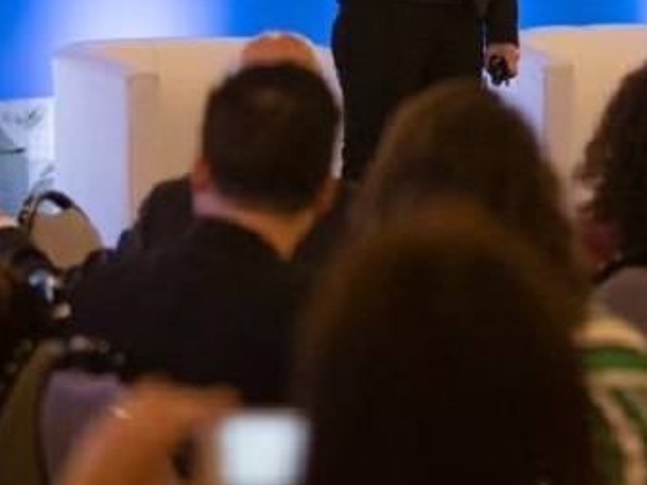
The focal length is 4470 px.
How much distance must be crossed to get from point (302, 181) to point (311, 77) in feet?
1.67

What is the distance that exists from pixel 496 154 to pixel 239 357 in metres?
0.38

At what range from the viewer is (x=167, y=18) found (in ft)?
50.9

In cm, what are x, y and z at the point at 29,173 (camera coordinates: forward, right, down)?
(1538, -101, -24)

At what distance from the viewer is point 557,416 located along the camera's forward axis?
2.75 m

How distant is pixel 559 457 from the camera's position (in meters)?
2.76

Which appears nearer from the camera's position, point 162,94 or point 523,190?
point 523,190

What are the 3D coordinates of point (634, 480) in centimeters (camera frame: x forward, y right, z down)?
(477, 33, 25)

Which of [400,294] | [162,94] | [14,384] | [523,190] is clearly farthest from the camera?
[162,94]

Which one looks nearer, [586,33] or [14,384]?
[14,384]

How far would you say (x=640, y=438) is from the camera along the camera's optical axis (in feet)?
15.7

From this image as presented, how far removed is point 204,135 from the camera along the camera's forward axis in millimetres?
5660

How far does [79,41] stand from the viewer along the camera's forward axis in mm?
15022

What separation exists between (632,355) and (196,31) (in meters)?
10.6

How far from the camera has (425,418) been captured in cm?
267

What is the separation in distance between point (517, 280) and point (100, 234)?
10.9 meters

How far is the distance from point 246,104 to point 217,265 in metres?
0.28

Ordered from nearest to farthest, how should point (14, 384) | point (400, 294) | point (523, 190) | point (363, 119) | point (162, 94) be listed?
1. point (400, 294)
2. point (523, 190)
3. point (14, 384)
4. point (363, 119)
5. point (162, 94)

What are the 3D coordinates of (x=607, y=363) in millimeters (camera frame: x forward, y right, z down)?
(4923, 312, 133)

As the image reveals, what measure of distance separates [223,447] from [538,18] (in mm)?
12925

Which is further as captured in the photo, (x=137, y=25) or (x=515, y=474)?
(x=137, y=25)

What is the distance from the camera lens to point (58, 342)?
20.9ft

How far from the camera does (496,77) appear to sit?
11836 millimetres
